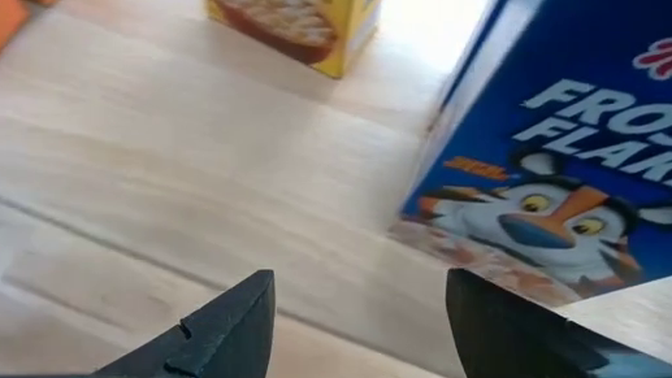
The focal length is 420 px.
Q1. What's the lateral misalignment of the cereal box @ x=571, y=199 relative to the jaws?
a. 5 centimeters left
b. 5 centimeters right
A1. b.

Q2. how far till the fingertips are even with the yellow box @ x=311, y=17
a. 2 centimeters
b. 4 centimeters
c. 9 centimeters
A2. c.

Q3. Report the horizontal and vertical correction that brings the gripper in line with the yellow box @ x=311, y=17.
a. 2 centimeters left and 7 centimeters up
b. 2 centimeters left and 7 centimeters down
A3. a.

